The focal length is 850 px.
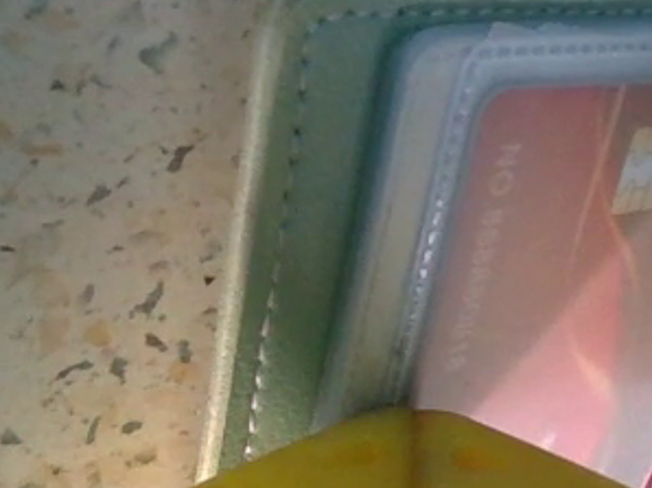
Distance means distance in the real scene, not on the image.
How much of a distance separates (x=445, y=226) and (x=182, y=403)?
0.032 m

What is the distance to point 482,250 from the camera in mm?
87

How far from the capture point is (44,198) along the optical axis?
2.75 inches

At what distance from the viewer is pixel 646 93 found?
8.8cm

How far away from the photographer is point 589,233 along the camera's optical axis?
0.095m

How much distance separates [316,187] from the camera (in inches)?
3.08

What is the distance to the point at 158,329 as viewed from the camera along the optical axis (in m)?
0.083

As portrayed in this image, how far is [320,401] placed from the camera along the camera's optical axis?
3.55 inches

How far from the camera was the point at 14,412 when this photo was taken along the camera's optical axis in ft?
0.259

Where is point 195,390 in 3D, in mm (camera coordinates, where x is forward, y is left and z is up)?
(89, 13, -14)

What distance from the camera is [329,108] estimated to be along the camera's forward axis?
7.5 cm

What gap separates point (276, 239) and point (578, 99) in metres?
0.033

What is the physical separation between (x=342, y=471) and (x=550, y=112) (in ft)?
0.129

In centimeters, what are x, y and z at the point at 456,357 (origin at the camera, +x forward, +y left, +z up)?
(9.3, -1.4, -1.2)

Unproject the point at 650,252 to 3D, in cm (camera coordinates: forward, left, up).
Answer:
(10.3, -4.0, -0.1)

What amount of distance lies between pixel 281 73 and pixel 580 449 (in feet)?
0.233
